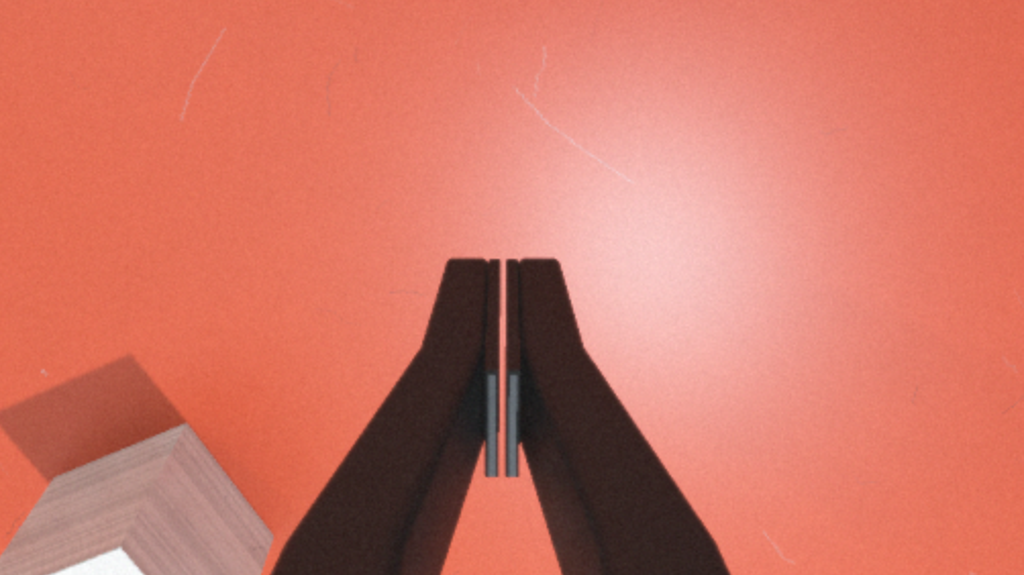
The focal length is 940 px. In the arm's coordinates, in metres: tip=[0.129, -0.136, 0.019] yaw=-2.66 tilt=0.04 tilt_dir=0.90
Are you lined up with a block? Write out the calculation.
Block: at (129, 561)
Going straight down, the gripper lands at: (515, 123)
Error right in the picture: about -0.088 m
Error up in the picture: about -0.092 m
Picture right, in the arm's axes = (cos(yaw), sin(yaw)) = (cos(-2.66), sin(-2.66)) = (-0.886, -0.463)
Picture up, in the arm's axes = (-sin(yaw), cos(yaw)) = (0.463, -0.886)
Move = error right * picture right + error up * picture up = -0.088 * (-0.886, -0.463) + (-0.092) * (0.463, -0.886) = (0.035, 0.122) m
Goal = tip + move = (0.129, -0.136) + (0.035, 0.122) = (0.164, -0.014) m
Distance to move = sqrt(0.035^2 + 0.122^2) = 0.127 m
Lined up (within 0.02 m)? 0.127 >= 0.02, so no
